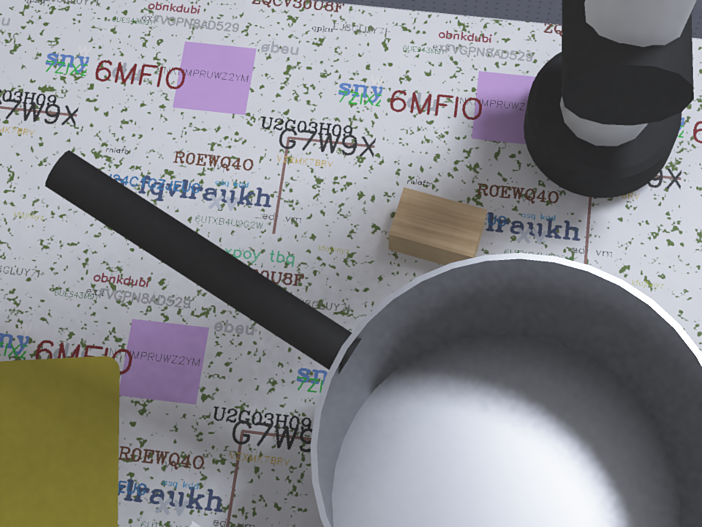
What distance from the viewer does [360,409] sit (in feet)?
2.682

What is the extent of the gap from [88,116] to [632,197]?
0.329 meters

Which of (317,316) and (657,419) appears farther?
(657,419)

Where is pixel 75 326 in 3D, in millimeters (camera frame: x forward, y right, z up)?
(843, -158, -36)

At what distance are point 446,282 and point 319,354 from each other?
7.6 centimetres

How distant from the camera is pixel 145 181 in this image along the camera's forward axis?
0.875 metres

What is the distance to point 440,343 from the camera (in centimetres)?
82.7

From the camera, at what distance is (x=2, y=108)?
894 mm

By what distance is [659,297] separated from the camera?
84.1 cm

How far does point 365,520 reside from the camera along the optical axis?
2.609 feet

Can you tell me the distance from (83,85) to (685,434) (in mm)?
413

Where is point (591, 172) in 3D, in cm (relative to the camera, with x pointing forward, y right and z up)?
(83.3, 13.6, 5.2)

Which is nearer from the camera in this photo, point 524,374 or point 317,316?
point 317,316

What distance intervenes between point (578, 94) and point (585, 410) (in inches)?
7.02

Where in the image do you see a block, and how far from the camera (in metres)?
[436,228], 0.833 metres

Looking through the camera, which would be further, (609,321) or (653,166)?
(653,166)

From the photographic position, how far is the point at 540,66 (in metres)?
0.895

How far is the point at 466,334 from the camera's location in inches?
32.45
